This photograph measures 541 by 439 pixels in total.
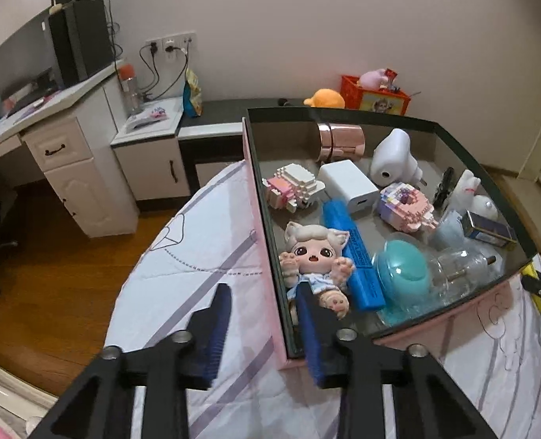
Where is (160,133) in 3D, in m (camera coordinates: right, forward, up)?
(-0.422, 0.835, 0.337)

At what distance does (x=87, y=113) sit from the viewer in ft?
2.042

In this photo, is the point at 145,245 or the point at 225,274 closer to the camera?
the point at 225,274

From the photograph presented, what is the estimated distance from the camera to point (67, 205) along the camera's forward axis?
0.812 m

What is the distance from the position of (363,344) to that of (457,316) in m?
0.160

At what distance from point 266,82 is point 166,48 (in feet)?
1.738

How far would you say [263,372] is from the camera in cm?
13.0

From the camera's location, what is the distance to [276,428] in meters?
0.105

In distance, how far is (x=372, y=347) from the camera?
0.227 feet

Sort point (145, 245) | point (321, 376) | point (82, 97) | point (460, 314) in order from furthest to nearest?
1. point (145, 245)
2. point (82, 97)
3. point (460, 314)
4. point (321, 376)

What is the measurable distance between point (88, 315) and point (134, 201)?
0.588m

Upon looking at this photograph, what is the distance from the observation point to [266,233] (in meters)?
0.140

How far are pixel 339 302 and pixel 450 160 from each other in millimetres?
284

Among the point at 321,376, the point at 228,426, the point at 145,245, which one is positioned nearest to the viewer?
the point at 321,376

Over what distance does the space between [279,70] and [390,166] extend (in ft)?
3.537

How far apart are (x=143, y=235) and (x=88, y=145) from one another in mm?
527

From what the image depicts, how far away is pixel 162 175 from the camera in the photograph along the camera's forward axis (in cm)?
98.8

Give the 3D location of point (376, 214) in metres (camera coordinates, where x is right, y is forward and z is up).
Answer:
(0.103, 0.220, 0.006)

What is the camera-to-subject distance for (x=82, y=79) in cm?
61.0

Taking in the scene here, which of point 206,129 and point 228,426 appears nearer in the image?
point 228,426

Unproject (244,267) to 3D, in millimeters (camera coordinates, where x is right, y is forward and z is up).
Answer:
(-20, 181, -36)

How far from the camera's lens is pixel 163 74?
94.8cm

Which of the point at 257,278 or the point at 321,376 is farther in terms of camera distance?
the point at 257,278
